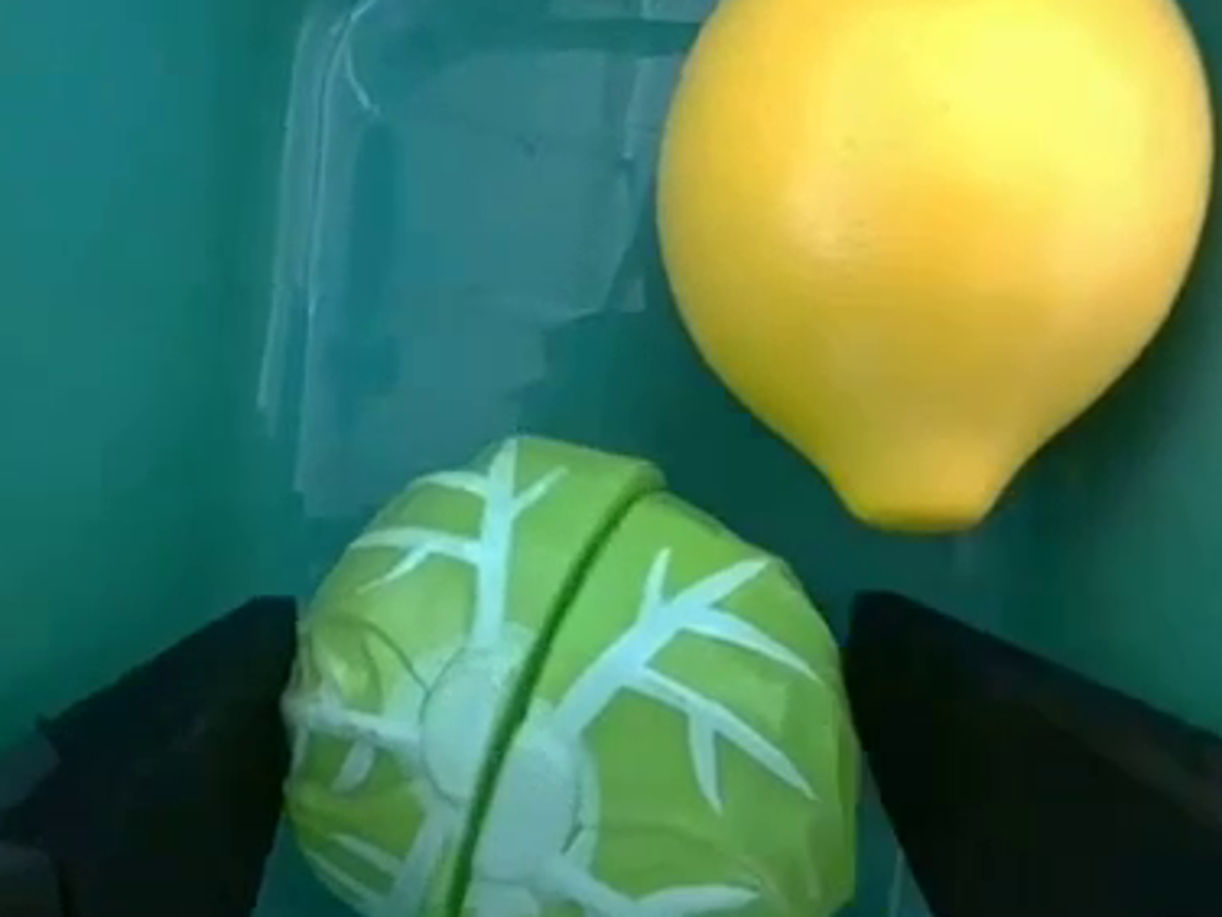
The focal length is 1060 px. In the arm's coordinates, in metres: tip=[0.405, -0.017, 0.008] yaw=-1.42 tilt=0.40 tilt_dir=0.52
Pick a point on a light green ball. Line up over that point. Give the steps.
Light green ball: at (560, 746)
Going straight down, the gripper lands at: (570, 635)
Offset right in the image: about 0.001 m
Offset up in the image: about -0.003 m
Image right, in the arm's axes = (cos(yaw), sin(yaw)) = (cos(-1.42), sin(-1.42)) = (0.150, -0.989)
Image up, in the arm's axes = (-sin(yaw), cos(yaw)) = (0.989, 0.150)
Move = offset right * image right + offset up * image up = 0.001 * (0.150, -0.989) + (-0.003) * (0.989, 0.150) = (-0.003, -0.001) m
Target = tip + move = (0.405, -0.017) + (-0.003, -0.001) = (0.402, -0.018) m
Length of the move = sqrt((-0.003)^2 + (-0.001)^2) = 0.003 m
Already lined up (within 0.02 m)? 0.003 < 0.02, so yes
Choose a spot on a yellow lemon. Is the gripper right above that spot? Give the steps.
Yellow lemon: at (937, 177)
Going straight down, the gripper lands at: (570, 635)
Offset right in the image: about 0.028 m
Offset up in the image: about 0.039 m
Image right, in the arm's axes = (cos(yaw), sin(yaw)) = (cos(-1.42), sin(-1.42)) = (0.150, -0.989)
Image up, in the arm's axes = (-sin(yaw), cos(yaw)) = (0.989, 0.150)
Move = offset right * image right + offset up * image up = 0.028 * (0.150, -0.989) + 0.039 * (0.989, 0.150) = (0.043, -0.022) m
Target = tip + move = (0.405, -0.017) + (0.043, -0.022) = (0.448, -0.039) m
Length of the move = sqrt(0.043^2 + (-0.022)^2) = 0.048 m
Lined up (within 0.02 m)? 0.048 >= 0.02, so no
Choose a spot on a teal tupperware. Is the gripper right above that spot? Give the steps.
Teal tupperware: at (43, 255)
Going straight down, the gripper lands at: (570, 635)
Offset right in the image: about -0.045 m
Offset up in the image: about 0.035 m
Image right, in the arm's axes = (cos(yaw), sin(yaw)) = (cos(-1.42), sin(-1.42)) = (0.150, -0.989)
Image up, in the arm's axes = (-sin(yaw), cos(yaw)) = (0.989, 0.150)
Move = offset right * image right + offset up * image up = -0.045 * (0.150, -0.989) + 0.035 * (0.989, 0.150) = (0.028, 0.050) m
Target = tip + move = (0.405, -0.017) + (0.028, 0.050) = (0.433, 0.033) m
Length of the move = sqrt(0.028^2 + 0.050^2) = 0.057 m
Lined up (within 0.02 m)? 0.057 >= 0.02, so no
